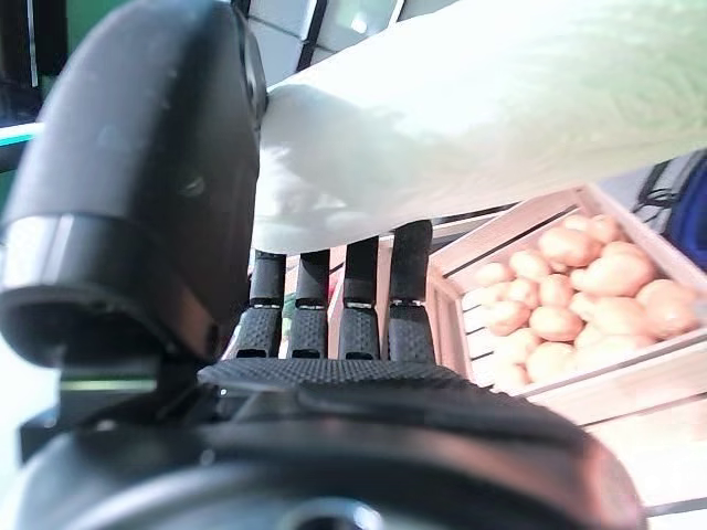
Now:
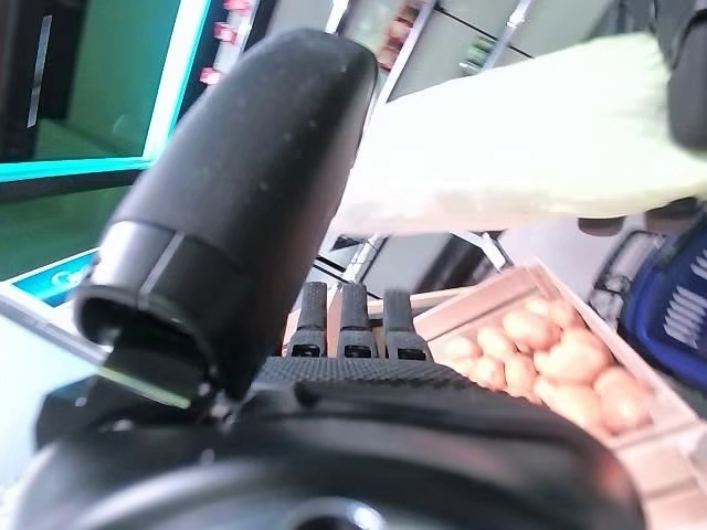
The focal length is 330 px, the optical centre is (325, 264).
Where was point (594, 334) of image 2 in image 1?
[638, 246]
